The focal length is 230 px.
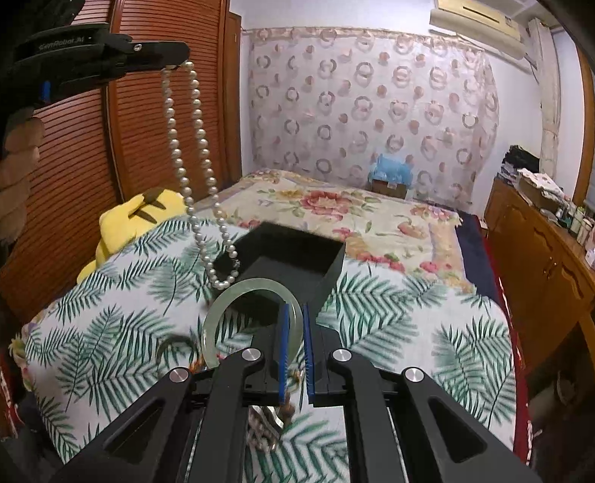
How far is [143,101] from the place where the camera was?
690mm

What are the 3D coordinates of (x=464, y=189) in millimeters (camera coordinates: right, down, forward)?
(1471, -474, 1644)

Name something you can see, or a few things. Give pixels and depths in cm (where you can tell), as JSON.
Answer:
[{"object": "black box", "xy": [286, 261], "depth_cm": 34.9}, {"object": "pale green bangle", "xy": [236, 299]}, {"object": "pearl necklace", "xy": [206, 164]}, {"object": "leaf-print cloth", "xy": [391, 310], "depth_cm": 27.3}]

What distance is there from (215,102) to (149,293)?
48.41 inches

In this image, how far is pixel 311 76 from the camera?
5.581 feet

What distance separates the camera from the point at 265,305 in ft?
0.763

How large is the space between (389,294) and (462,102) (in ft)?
6.629

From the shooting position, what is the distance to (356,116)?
5.827ft

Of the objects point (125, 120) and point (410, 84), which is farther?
point (410, 84)

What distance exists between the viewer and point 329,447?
14.0 centimetres

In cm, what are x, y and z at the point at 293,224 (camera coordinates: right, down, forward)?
(-1.6, -7.5, 101.6)

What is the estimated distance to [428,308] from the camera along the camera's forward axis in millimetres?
269

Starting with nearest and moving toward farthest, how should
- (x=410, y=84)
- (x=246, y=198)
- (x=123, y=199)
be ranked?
(x=123, y=199) < (x=246, y=198) < (x=410, y=84)

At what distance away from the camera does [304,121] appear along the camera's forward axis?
6.413ft

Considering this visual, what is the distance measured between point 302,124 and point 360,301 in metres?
2.047

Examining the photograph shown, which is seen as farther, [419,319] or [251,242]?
[251,242]

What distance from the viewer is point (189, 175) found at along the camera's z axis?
1102 millimetres

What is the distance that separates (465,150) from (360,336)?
80.33 inches
